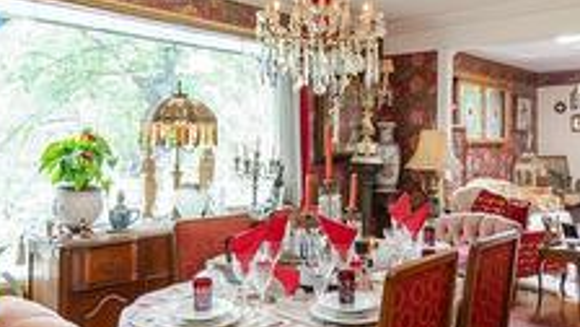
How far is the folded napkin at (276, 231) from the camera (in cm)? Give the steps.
Endpoints: (278, 209), (274, 249)
True size ≈ 16.4 cm
Apparent size = √((278 - 274)² + (249 - 209)²) = 40 px
Focal length ≈ 530 px
Depth = focal length · true size / apparent size = 530 · 16.4 / 40 = 217.3 cm
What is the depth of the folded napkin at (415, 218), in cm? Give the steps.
Endpoints: (424, 201), (414, 239)
True size ≈ 20.7 cm
Apparent size = √((424 - 414)² + (239 - 201)²) = 39 px
Depth = focal length · true size / apparent size = 530 · 20.7 / 39 = 281.3 cm
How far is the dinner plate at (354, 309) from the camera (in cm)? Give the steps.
Endpoints: (313, 305), (380, 302)
True size ≈ 25.5 cm
Apparent size = √((380 - 313)² + (305 - 302)²) = 67 px
Depth = focal length · true size / apparent size = 530 · 25.5 / 67 = 201.7 cm
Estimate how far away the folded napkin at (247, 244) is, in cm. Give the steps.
Endpoints: (262, 223), (237, 265)
True size ≈ 19.1 cm
Apparent size = √((262 - 237)² + (265 - 223)²) = 49 px
Depth = focal length · true size / apparent size = 530 · 19.1 / 49 = 206.6 cm
